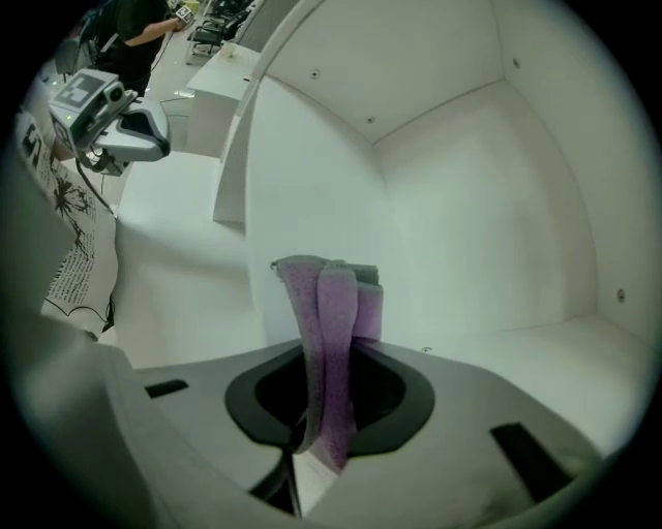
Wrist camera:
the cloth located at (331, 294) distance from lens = 9.6 centimeters.
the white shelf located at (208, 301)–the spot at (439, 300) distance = 62.7 centimeters.
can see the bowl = No.
